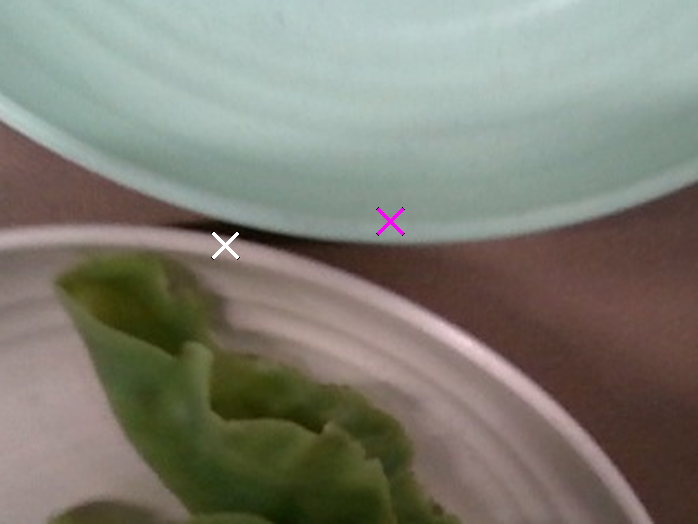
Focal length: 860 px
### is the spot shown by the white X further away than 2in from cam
yep

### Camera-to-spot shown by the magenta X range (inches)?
Somewhere near 4.9in.

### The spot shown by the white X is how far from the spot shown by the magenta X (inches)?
1.0in

